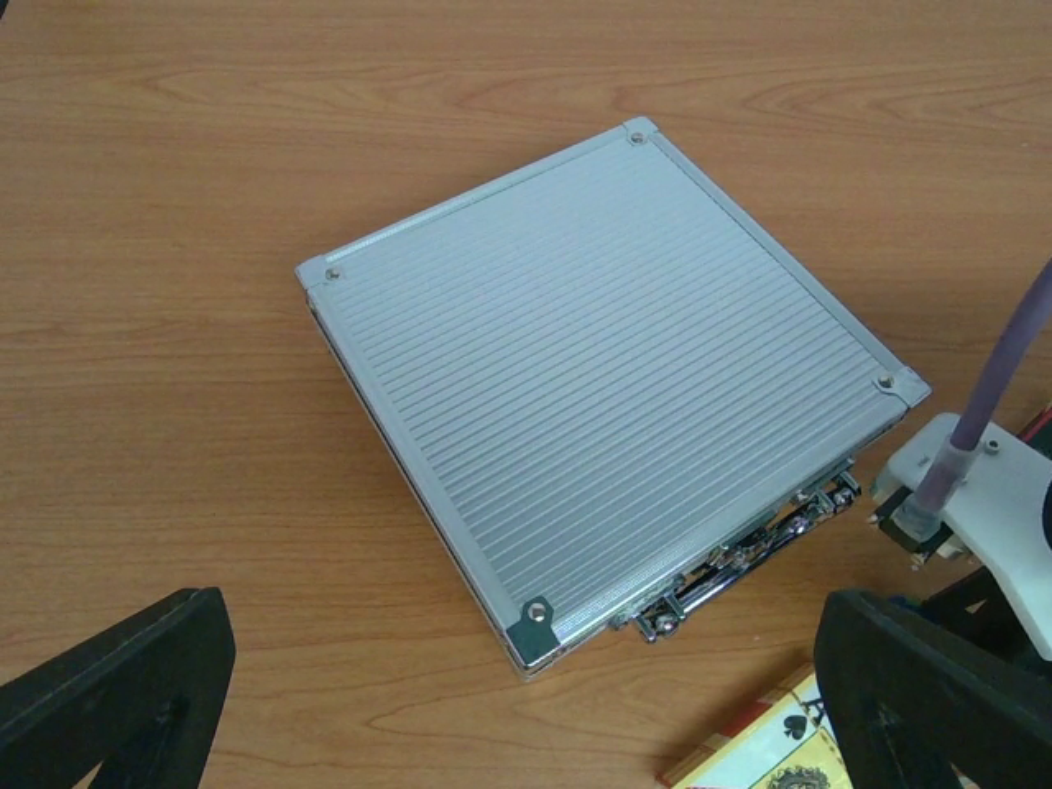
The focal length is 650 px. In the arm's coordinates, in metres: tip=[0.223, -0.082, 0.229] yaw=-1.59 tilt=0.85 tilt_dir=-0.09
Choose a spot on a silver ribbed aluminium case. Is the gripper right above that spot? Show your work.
Silver ribbed aluminium case: pixel (600, 373)
Going straight down, the gripper lands at: (485, 665)
Gap right in the picture ~ 0.043 m
Gap up in the picture ~ 0.110 m
Picture right, in the arm's axes = (cos(yaw), sin(yaw)) = (cos(-1.59), sin(-1.59)) = (-0.019, -1.000)
Picture up, in the arm's axes = (-sin(yaw), cos(yaw)) = (1.000, -0.019)
Move = gap right * picture right + gap up * picture up = 0.043 * (-0.019, -1.000) + 0.110 * (1.000, -0.019) = (0.109, -0.045) m
Goal = tip + move = (0.223, -0.082) + (0.109, -0.045) = (0.332, -0.127) m
Length of the move = sqrt(0.109**2 + (-0.045)**2) = 0.118 m
Lined up (within 0.02 m)? 0.118 >= 0.02, so no
